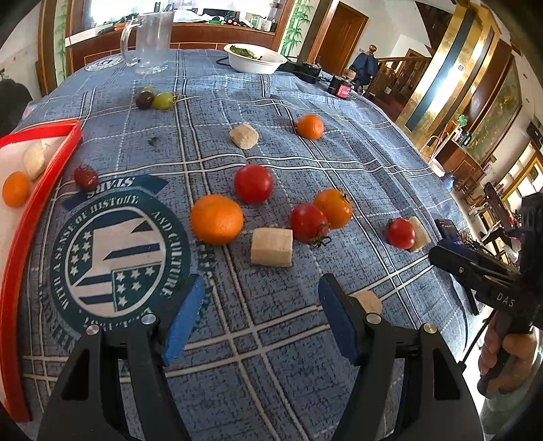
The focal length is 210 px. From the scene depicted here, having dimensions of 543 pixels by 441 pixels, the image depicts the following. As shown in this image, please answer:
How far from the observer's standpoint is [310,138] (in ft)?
0.859

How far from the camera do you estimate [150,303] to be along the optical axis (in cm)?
11.1

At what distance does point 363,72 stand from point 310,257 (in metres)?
3.358

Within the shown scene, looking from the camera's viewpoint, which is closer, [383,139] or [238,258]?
[238,258]

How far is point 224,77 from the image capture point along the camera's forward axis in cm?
29.2

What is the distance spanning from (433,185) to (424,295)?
268mm

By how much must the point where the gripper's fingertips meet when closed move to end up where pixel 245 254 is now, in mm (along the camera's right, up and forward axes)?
(-11, 12, 16)

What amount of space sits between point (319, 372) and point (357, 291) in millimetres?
74

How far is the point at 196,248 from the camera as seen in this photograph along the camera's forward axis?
0.140 meters

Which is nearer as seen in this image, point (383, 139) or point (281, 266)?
point (281, 266)

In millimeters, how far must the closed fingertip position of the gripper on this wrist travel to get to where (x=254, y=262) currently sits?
11

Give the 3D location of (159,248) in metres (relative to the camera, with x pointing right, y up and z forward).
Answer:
(-0.071, -0.018, 0.132)

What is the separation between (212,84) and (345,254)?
1.067 ft

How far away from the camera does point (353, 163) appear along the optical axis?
0.260 metres

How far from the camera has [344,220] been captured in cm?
16.5

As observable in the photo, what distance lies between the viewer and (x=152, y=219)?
14.3cm

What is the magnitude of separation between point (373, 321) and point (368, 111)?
0.531 m

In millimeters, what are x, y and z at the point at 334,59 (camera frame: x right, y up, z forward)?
(1707, 3765, 3523)

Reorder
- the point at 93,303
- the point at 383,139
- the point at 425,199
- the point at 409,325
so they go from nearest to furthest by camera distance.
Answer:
the point at 93,303 → the point at 409,325 → the point at 425,199 → the point at 383,139

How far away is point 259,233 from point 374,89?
3.890 metres

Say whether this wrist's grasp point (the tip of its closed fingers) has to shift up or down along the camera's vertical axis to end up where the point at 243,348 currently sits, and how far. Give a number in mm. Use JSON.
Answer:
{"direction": "down", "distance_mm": 41}

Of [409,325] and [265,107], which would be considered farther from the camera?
[265,107]

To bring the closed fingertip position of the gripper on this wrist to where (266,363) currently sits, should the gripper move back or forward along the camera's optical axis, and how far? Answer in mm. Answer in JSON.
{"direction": "back", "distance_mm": 26}

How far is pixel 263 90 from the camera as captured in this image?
12.84 inches

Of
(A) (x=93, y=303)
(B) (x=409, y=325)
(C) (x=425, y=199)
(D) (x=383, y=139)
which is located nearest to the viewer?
(A) (x=93, y=303)

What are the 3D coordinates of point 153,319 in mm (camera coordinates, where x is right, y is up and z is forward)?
(-42, -38, 67)

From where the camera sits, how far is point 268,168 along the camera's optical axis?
0.204m
